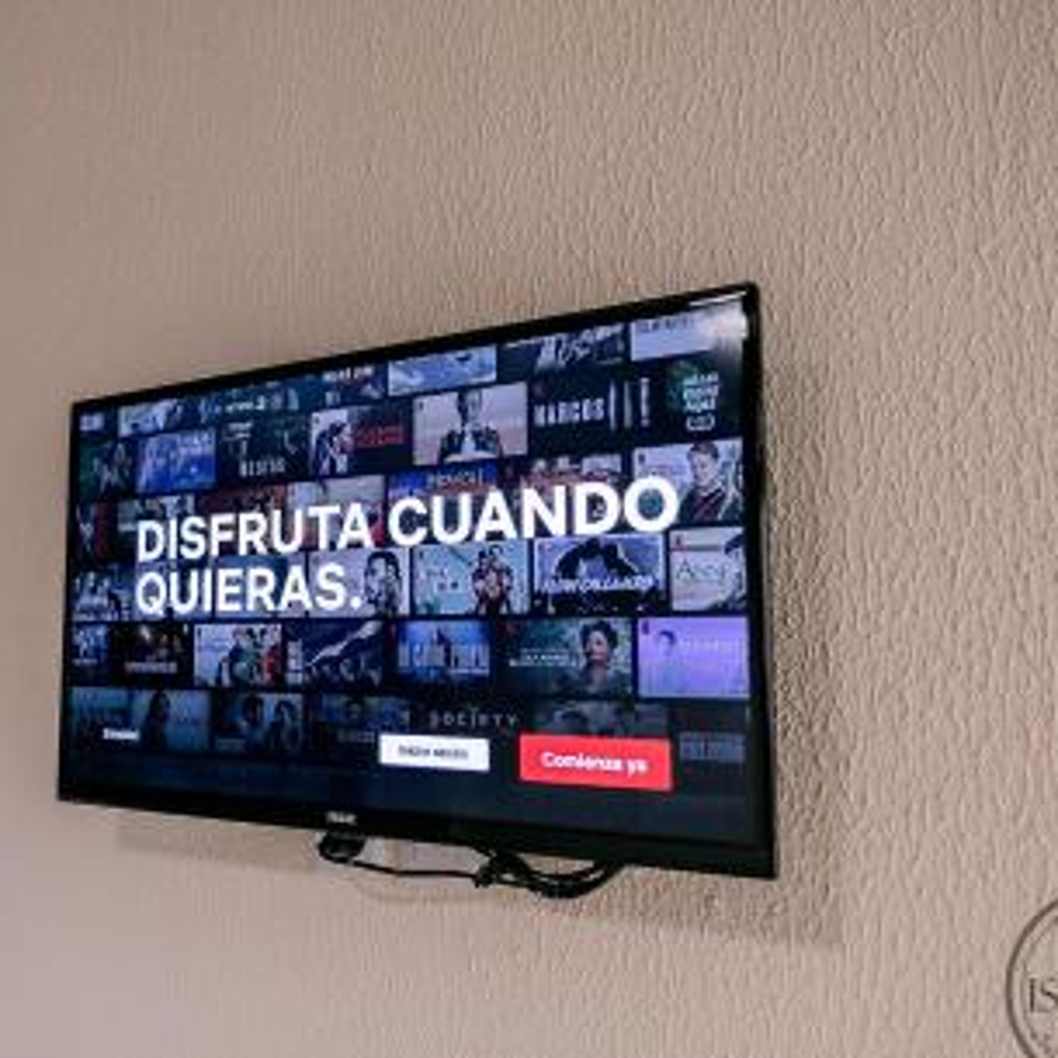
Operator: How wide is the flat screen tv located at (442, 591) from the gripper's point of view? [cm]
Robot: About 68.4 centimetres.
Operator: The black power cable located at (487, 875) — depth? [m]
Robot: About 1.083 metres.
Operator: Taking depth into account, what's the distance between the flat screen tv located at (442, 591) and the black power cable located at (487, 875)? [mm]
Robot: About 281 millimetres.
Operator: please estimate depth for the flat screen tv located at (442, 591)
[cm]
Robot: About 109.5 centimetres.
